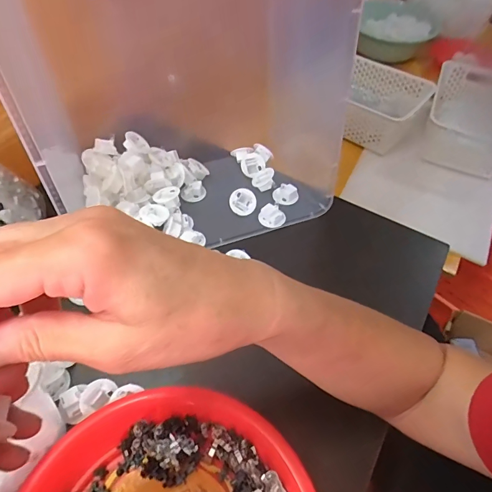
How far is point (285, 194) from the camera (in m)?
0.479
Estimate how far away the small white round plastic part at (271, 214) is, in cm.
46.6
